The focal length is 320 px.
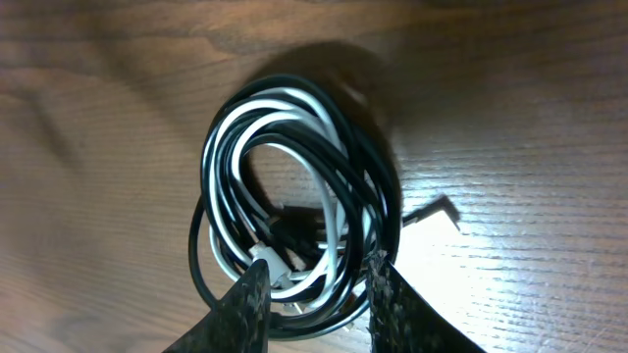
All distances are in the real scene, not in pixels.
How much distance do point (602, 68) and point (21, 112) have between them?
315 millimetres

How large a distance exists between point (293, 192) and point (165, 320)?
0.516 ft

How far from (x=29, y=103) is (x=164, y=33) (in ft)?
0.434

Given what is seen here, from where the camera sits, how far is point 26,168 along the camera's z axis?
0.237 metres

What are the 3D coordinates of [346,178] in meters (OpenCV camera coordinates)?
(0.013, 0.001, 0.114)

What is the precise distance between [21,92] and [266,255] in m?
0.209

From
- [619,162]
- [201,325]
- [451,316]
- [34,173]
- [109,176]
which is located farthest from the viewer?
[34,173]

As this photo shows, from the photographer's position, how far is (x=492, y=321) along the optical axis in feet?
0.446

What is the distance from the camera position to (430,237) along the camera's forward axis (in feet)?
0.442

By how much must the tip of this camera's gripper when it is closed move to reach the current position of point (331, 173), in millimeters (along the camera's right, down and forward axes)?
(7, -36, 19)

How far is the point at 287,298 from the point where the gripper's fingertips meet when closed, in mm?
48

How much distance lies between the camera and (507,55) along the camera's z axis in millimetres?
105

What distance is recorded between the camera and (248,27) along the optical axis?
136mm

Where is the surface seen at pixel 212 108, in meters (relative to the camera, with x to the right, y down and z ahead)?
(-0.049, -0.033, 0.156)

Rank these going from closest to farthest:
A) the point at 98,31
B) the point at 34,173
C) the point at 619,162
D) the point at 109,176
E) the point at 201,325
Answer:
the point at 201,325
the point at 619,162
the point at 98,31
the point at 109,176
the point at 34,173

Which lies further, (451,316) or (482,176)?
(451,316)

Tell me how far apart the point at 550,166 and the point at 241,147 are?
116 mm

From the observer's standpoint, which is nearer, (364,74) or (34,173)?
(364,74)

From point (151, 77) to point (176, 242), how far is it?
0.099 metres

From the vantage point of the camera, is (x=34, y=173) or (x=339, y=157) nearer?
(x=339, y=157)

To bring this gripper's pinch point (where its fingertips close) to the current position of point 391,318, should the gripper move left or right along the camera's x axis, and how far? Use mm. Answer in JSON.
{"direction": "right", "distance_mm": 19}

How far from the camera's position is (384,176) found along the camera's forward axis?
12.6 centimetres

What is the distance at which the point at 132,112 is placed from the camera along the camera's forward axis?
7.00 inches

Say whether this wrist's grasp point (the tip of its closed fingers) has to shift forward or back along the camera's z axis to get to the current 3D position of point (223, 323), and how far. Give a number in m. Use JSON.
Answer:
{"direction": "back", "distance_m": 0.033}

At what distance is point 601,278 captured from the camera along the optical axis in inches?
4.53

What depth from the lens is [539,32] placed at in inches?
3.94

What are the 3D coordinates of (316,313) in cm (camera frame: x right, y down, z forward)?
(0.2, 5.7, 13.0)
